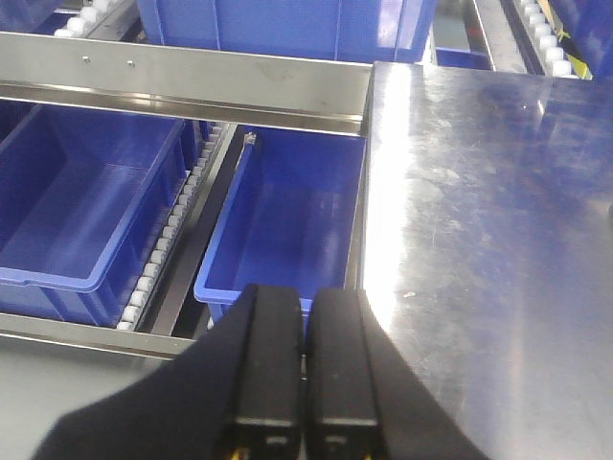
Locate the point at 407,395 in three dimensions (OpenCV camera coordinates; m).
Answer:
(0.019, 0.031, 0.079)

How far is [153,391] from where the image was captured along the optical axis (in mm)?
73

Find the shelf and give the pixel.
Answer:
[192,80]

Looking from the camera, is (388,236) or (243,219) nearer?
(388,236)

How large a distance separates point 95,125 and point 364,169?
965mm

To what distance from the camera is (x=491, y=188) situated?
334 millimetres

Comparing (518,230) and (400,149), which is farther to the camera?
(400,149)

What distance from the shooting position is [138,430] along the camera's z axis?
6.3 cm

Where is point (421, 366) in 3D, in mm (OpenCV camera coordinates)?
(59, 74, 221)

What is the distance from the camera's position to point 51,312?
2.852 feet

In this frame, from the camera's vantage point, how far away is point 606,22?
0.542 metres

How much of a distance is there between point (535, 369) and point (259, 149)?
2.944ft

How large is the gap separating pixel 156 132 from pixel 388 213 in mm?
964

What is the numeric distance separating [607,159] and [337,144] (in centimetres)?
74.0

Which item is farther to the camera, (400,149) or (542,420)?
(400,149)

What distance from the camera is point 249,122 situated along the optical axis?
0.605 meters

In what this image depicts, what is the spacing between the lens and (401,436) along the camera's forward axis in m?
0.068

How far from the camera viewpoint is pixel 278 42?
0.535 m
